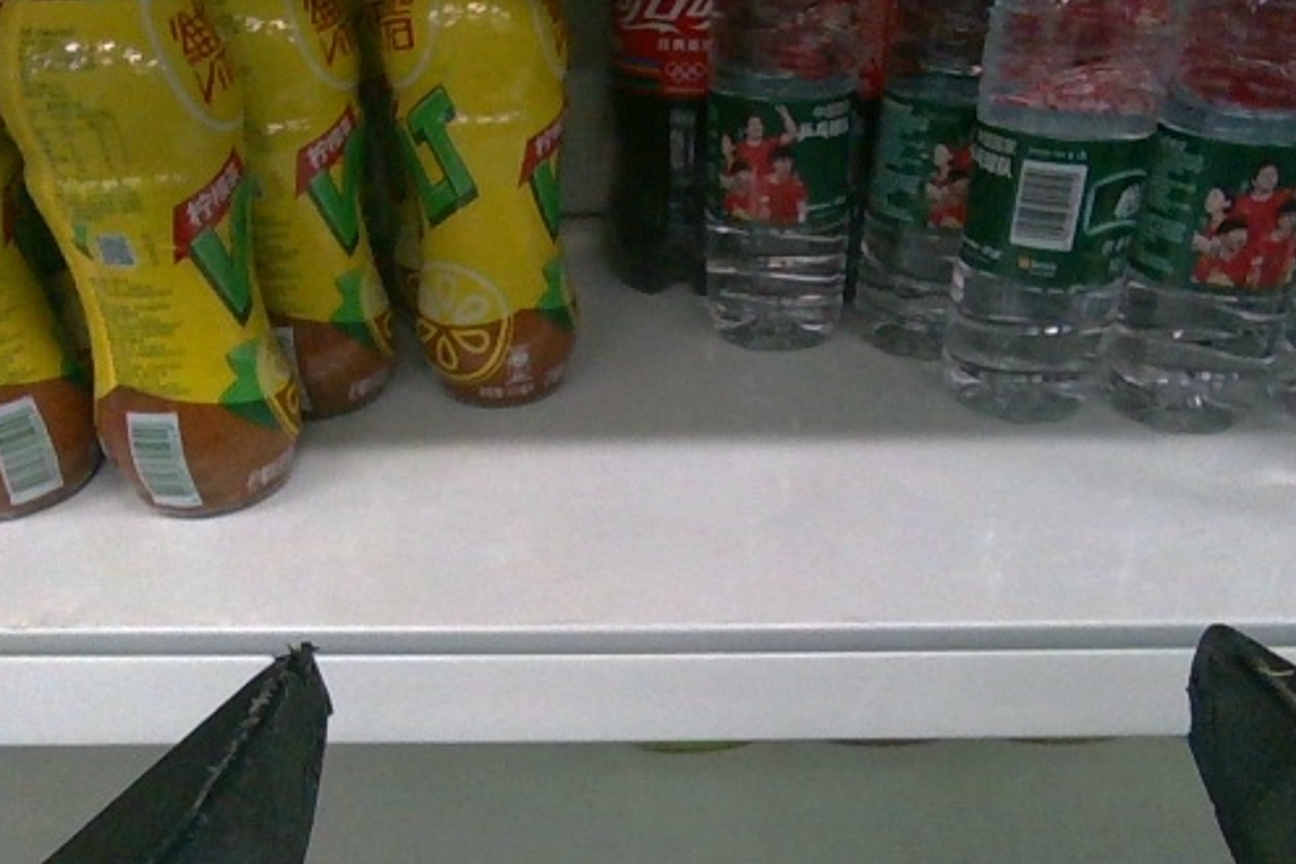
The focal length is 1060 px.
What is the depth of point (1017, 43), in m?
0.36
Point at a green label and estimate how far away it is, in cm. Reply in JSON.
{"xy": [1056, 200], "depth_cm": 37.7}
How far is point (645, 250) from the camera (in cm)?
53.5
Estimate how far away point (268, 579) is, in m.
0.34
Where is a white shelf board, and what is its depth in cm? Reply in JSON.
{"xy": [713, 540], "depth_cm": 35.9}
